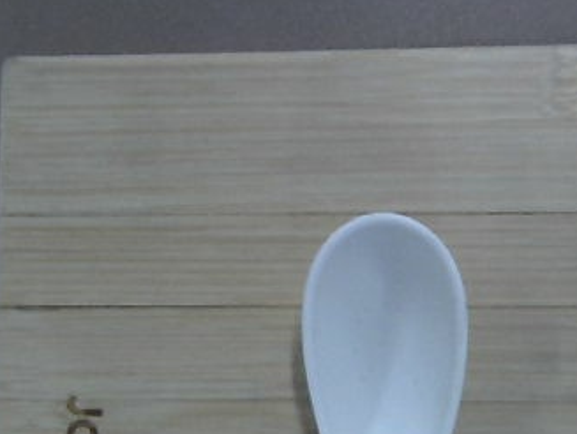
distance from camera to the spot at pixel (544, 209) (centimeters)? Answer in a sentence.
I'd say 19.6 cm.
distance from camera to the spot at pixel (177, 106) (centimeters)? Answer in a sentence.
I'd say 20.8 cm.
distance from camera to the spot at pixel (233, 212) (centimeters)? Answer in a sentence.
I'd say 20.3 cm.
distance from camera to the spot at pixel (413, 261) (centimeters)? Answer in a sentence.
I'd say 18.3 cm.
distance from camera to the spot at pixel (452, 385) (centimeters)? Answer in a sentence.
I'd say 18.1 cm.
